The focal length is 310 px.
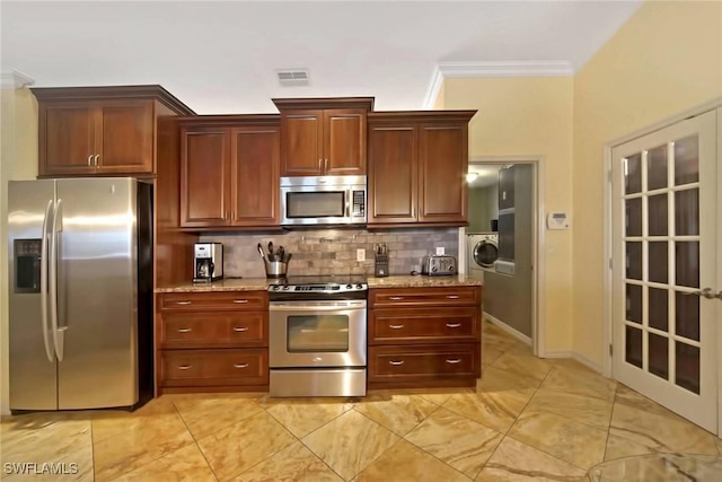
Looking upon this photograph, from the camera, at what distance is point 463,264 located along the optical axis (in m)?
3.07

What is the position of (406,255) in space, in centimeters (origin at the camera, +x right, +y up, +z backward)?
(47, -15, -321)

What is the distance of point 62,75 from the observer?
299cm

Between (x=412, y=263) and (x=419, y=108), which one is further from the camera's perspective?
(x=419, y=108)

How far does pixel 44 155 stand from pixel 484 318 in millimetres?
5566

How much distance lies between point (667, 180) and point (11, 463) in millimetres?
4634

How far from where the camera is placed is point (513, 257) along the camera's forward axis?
163 inches

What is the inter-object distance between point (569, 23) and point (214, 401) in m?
4.18

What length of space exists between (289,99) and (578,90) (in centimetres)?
285

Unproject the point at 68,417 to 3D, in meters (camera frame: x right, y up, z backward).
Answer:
(-2.20, -1.32, -2.32)

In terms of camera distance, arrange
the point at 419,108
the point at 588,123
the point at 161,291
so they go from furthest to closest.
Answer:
the point at 419,108 > the point at 588,123 > the point at 161,291

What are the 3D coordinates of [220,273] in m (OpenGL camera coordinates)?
(-1.39, -0.32, -3.06)

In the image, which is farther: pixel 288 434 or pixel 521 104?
pixel 521 104

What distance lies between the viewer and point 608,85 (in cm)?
272

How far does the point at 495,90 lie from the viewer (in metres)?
3.17

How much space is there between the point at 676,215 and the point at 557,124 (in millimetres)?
1469

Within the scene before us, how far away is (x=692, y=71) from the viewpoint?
201 centimetres

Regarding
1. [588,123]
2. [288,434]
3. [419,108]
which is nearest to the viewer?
[288,434]

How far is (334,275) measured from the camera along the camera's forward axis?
317 centimetres

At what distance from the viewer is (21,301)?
7.48 feet

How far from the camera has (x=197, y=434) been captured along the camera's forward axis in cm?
207

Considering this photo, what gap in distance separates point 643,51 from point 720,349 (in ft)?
7.10

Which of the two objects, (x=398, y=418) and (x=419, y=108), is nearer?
(x=398, y=418)
